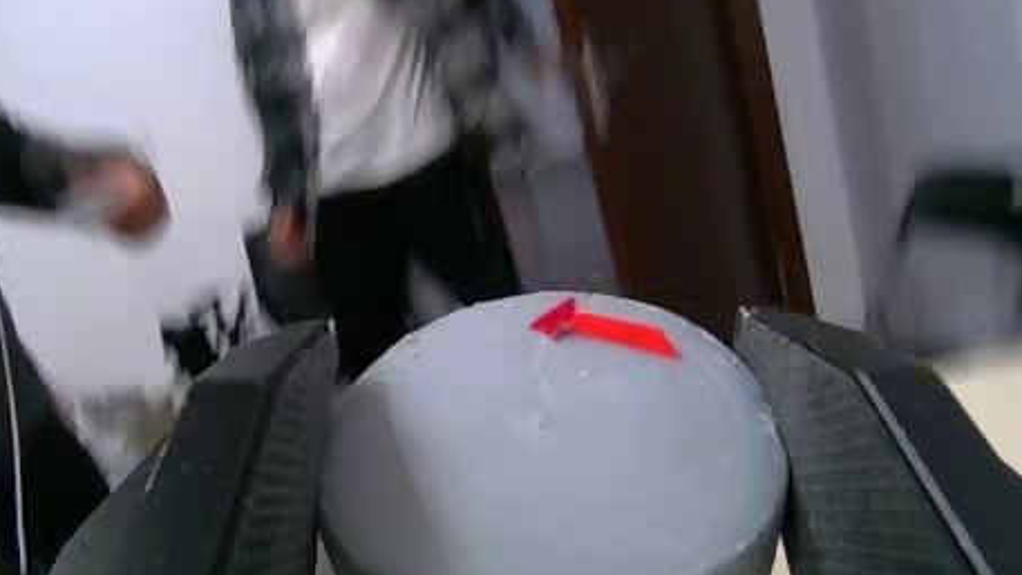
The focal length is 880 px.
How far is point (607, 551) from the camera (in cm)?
7.9
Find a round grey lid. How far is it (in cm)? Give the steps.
Location: (553, 511)
Endpoints: (325, 495), (783, 495)
Span in the image = 783 - 325 = 458 px
True span ≈ 4.4 cm
Distance = focal length * true span / span in the image = 880 * 4.4 / 458 = 8.5 cm
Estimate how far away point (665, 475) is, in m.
0.085
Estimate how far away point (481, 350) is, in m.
0.102
